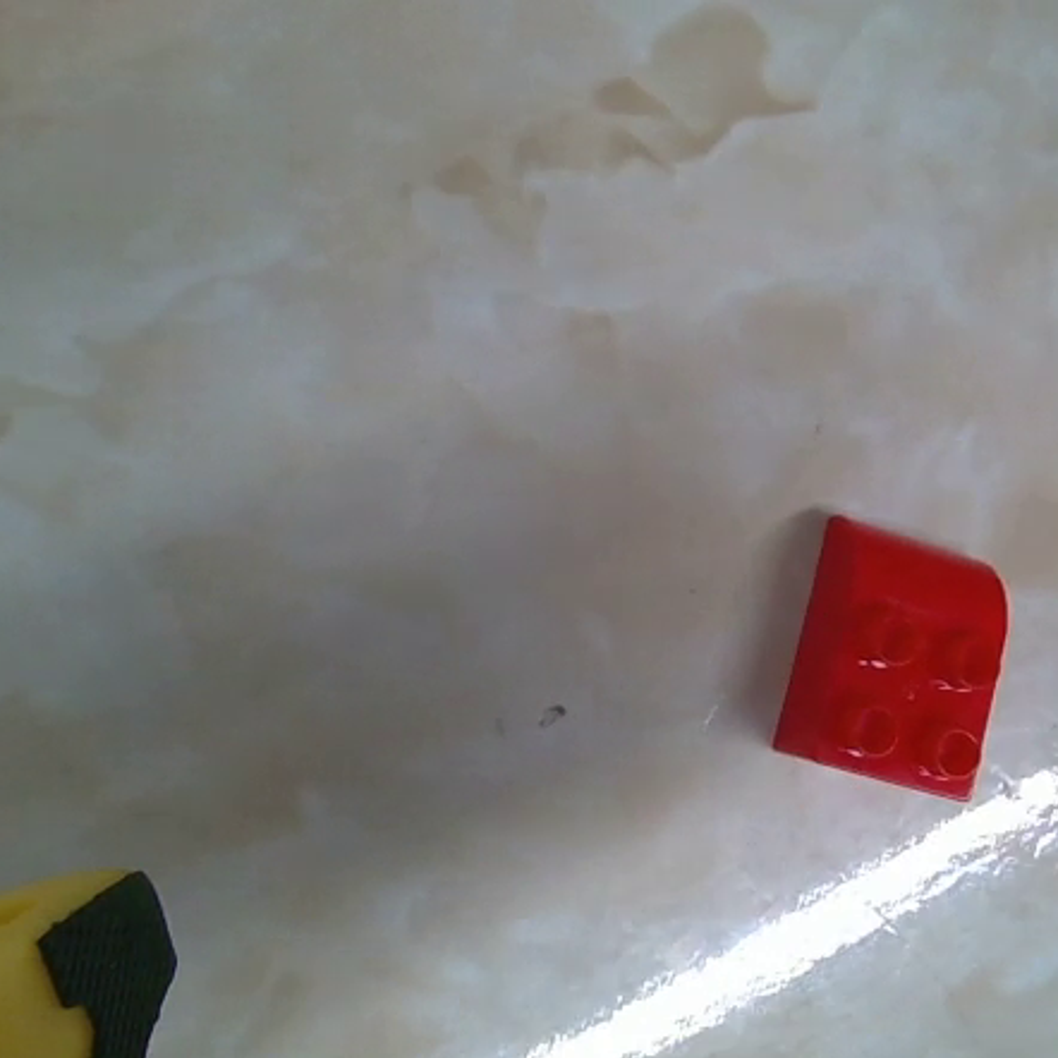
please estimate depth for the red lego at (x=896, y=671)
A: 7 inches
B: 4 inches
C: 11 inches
A: 7 inches
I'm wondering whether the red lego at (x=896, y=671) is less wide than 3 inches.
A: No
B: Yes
B: Yes
